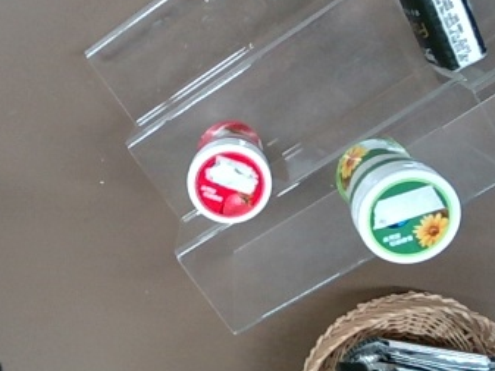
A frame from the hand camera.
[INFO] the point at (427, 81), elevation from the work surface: 0 centimeters.
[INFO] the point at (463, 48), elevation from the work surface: 14 centimeters.
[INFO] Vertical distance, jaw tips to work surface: 39 centimeters.
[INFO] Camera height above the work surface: 52 centimeters.
